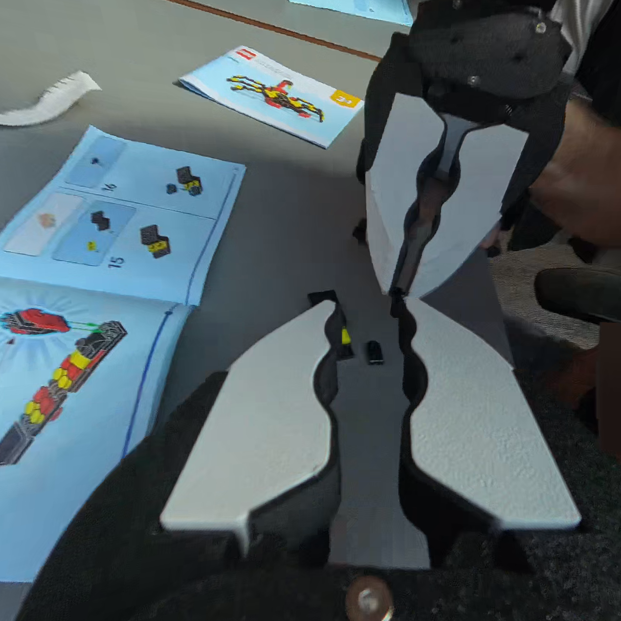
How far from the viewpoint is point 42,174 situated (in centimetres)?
27.4

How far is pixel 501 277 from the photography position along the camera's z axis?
1315 mm

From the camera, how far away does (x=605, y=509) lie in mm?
55

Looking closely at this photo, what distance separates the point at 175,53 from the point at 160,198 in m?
0.198

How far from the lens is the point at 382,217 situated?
0.562 feet

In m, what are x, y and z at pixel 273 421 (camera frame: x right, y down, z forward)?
(-0.007, 0.023, 0.081)

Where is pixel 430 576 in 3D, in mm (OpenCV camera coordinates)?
(16, 35, 48)

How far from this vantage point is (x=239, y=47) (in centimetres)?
41.6

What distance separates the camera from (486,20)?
18.1 centimetres

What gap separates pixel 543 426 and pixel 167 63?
42.2 centimetres

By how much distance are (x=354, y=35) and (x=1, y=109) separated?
383 millimetres

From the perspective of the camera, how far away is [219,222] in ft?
0.889

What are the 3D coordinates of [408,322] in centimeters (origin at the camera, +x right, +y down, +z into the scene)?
(2.9, 0.4, 11.1)

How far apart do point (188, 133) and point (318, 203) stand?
114mm

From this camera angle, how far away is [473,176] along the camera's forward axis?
0.553 feet

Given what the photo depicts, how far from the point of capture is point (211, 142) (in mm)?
322

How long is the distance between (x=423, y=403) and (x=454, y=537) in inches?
1.02

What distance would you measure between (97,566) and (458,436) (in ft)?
0.200
